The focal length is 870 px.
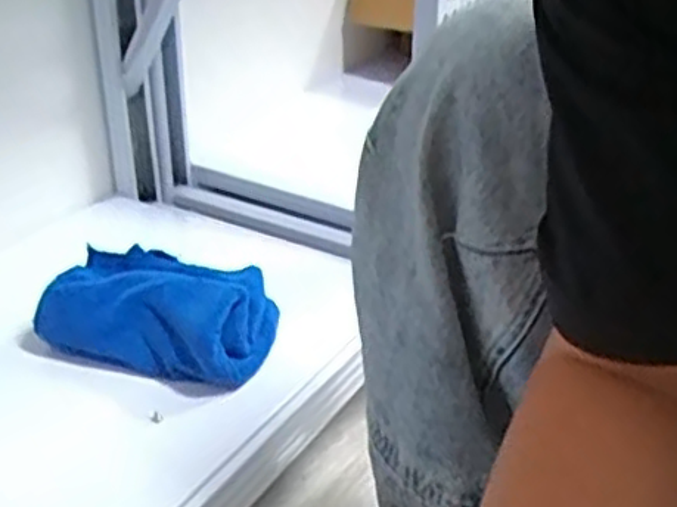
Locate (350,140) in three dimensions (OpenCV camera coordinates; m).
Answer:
(0.020, -0.192, 1.475)

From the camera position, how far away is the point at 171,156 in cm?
103.3

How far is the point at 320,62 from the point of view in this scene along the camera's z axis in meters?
1.327

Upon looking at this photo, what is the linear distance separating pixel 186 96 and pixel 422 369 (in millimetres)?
639

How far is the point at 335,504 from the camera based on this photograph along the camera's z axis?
77.2cm

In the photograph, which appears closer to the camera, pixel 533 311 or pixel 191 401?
pixel 533 311

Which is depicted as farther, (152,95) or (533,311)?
(152,95)

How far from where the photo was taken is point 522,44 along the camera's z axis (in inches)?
14.89

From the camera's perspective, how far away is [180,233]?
1.015 metres

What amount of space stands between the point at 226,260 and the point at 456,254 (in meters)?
0.593

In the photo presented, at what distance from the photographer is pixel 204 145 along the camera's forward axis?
1104 mm

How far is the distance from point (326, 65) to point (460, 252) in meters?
0.966

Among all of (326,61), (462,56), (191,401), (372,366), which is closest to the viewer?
(462,56)

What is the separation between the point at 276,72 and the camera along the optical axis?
1.226 metres

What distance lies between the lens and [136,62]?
0.931 m

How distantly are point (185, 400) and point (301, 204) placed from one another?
431mm

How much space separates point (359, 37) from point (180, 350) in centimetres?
83.7

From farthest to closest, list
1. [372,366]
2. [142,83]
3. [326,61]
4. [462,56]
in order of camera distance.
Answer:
[326,61], [142,83], [372,366], [462,56]

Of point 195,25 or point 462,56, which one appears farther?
point 195,25

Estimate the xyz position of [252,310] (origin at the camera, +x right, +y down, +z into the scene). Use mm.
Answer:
(-68, 45, 699)

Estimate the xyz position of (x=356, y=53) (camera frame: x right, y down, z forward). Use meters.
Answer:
(0.029, -0.322, 1.399)

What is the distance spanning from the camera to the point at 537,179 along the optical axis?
0.394 metres

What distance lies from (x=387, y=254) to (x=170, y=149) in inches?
24.36
